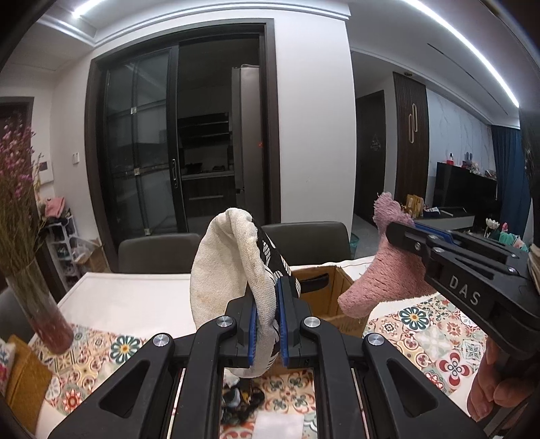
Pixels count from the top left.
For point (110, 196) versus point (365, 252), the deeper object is point (365, 252).
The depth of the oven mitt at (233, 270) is 0.4 ft.
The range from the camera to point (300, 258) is 2.5 ft.
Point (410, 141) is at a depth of 6.8 ft.
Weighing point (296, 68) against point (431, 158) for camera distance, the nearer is point (296, 68).
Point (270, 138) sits 4.3 ft from the camera.
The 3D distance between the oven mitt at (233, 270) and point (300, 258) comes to 2.2 ft.
